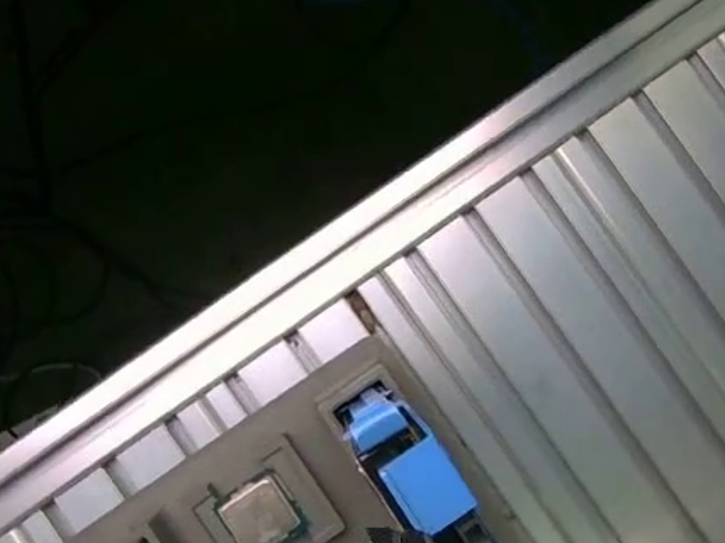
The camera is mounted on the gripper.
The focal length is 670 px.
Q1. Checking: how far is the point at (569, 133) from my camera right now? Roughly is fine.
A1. 38 cm

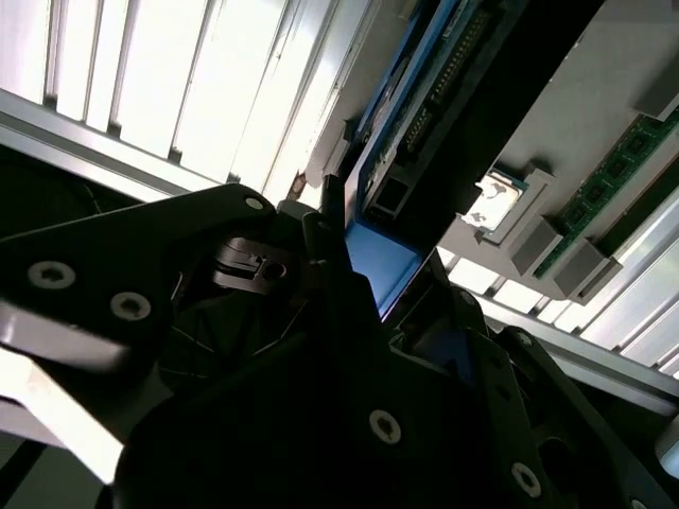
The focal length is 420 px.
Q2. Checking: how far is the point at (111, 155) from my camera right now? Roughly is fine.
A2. 27 cm

